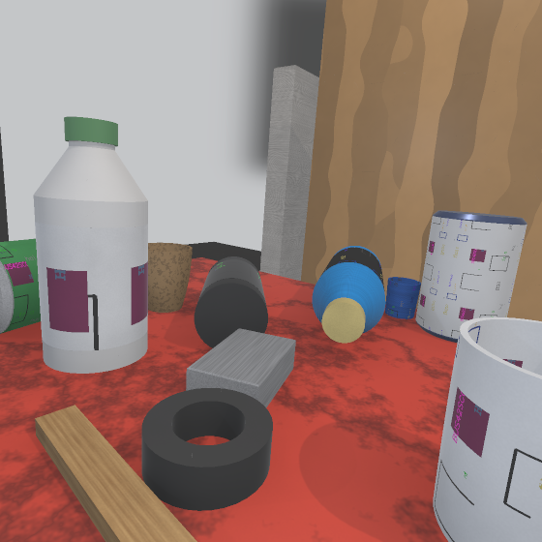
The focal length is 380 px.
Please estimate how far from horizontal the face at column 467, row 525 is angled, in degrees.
88 deg.
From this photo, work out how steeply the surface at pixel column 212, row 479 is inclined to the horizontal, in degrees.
90 deg.
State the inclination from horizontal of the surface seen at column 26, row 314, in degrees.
63 deg.
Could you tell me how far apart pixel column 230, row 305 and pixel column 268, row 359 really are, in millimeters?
61 mm.
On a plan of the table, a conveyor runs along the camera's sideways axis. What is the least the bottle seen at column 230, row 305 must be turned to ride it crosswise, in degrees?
5 deg.
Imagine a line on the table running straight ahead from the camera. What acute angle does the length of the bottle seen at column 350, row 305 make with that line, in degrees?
14 deg.
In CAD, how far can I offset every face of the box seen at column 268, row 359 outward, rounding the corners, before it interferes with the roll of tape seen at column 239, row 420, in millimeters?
5 mm.
